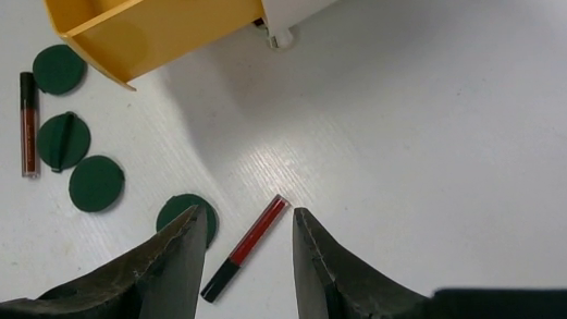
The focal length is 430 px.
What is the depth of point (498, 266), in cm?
32.1
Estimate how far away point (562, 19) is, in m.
0.347
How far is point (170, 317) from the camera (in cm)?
9.7
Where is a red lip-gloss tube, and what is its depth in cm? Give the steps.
Location: (278, 206)
Endpoints: (205, 298), (283, 199)
Size in the image = sqrt((283 - 205)**2 + (298 - 199)**2) = 126 px
Actual size ~ 10.2 cm
Depth = focal length * actual size / size in the image = 430 * 10.2 / 126 = 34.8 cm
